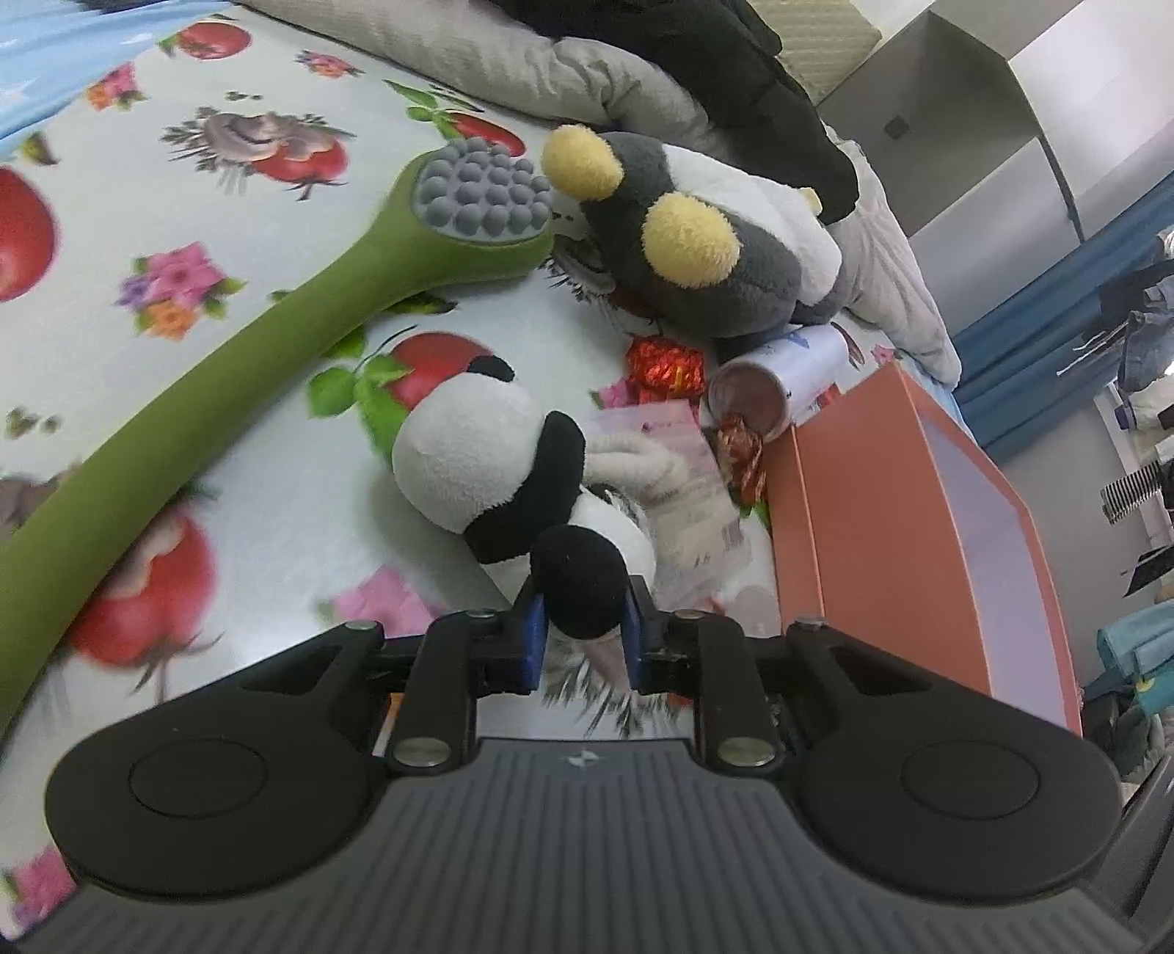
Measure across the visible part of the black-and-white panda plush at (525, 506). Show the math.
True size ≈ 5.2 cm
Edge pixels: (476, 557), (585, 446)
Size in the image = √((585 - 476)² + (557 - 446)²) = 156 px
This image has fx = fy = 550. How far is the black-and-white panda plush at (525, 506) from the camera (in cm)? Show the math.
Distance = focal length · true size / size in the image = 550 · 5.2 / 156 = 18.3 cm
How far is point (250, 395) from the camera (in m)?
0.178
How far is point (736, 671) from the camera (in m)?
0.080
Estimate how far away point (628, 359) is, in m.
0.335
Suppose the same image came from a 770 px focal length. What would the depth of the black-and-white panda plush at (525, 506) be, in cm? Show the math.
Distance = focal length · true size / size in the image = 770 · 5.2 / 156 = 25.7 cm
